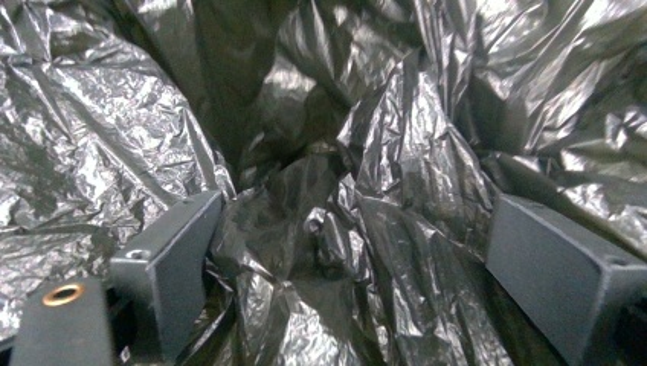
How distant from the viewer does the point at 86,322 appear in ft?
0.168

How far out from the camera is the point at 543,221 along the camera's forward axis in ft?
0.250

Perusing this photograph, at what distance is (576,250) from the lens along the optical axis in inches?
2.65

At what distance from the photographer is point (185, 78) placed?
0.156m

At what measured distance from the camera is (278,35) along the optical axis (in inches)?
6.93

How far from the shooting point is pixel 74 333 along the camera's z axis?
0.049 meters

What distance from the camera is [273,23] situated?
0.565 ft

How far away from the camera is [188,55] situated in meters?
0.152

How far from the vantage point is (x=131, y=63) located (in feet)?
0.410
